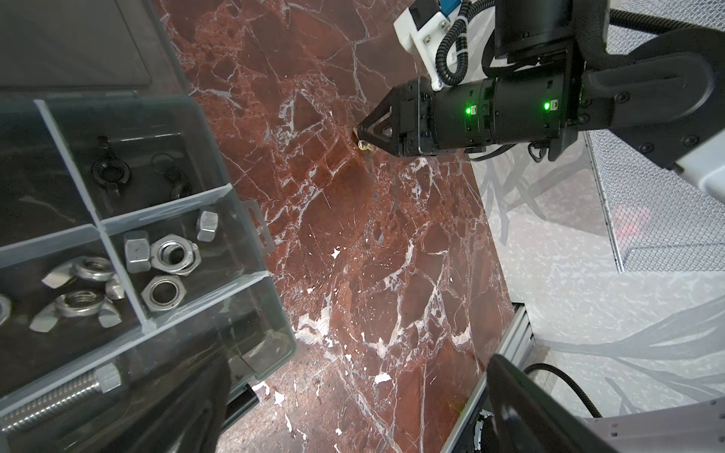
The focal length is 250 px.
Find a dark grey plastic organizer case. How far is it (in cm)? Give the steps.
Position in the image: (64, 221)
Endpoints: (112, 96), (144, 353)
Apparent size = √((144 - 112)² + (353 - 96)²) = 259 px
True size ≈ 16.1 cm
Distance = focal length × true size / apparent size = 250 × 16.1 / 259 = 15.5 cm
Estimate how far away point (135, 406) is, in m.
0.175
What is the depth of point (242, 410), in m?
0.167
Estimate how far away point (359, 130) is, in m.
0.319
